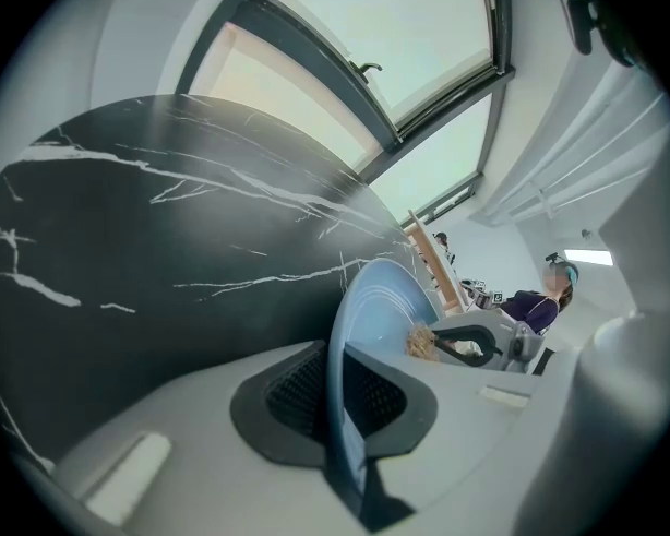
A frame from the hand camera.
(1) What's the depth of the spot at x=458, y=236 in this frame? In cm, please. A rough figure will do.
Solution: 294
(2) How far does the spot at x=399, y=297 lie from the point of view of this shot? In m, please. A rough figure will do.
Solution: 0.19
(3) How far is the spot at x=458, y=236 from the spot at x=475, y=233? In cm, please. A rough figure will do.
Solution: 36
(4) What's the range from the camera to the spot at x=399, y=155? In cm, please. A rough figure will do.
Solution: 77
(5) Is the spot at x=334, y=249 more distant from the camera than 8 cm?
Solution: yep
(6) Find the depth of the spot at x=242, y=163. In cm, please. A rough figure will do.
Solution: 13
